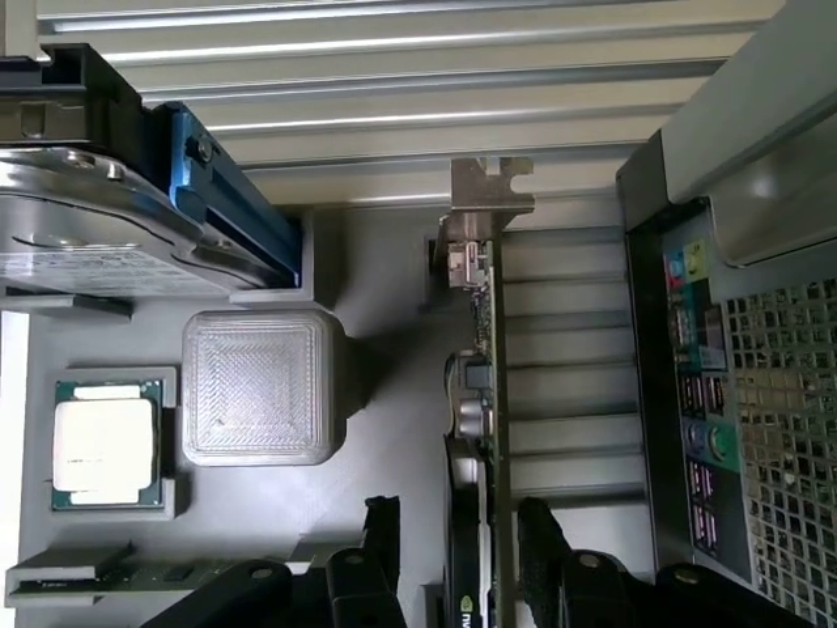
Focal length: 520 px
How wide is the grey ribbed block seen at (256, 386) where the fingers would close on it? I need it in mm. 29 millimetres.
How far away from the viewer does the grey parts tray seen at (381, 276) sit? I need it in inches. 9.4 inches.
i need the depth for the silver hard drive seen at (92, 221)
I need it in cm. 11.2 centimetres.
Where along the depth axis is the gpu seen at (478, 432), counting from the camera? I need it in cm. 16.0 centimetres.
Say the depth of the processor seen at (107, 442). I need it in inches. 8.5 inches.
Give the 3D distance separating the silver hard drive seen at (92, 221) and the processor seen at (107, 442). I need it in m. 0.140 metres.
